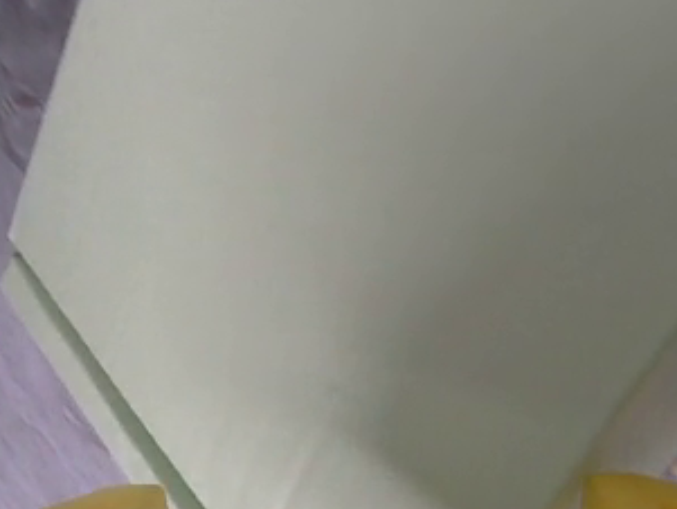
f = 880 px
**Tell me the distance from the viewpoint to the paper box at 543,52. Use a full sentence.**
The estimated depth of the paper box at 543,52 from the camera is 84 mm.

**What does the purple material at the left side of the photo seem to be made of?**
It seems to be made of wrinkled fabric or a similar thin, flexible sheet.

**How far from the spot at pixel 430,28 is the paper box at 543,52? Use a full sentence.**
A string stretched from the paper box at 543,52 to the spot at pixel 430,28 would measure 14 mm.

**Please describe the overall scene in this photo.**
A large, pale, greenish-grey object with a smooth, flat face fills most of the view, with a soft shadow falling across its right side. It appears to rest on a wrinkled purple surface, visible at the left. Two yellow gripper tips show at the bottom edge of the photo.

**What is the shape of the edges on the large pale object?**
Straight, meeting at angular corners

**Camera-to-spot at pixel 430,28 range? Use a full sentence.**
The spot at pixel 430,28 sits 93 mm from the camera.

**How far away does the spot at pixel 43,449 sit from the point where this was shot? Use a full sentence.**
The photo places the spot at pixel 43,449 at a depth of 240 mm.

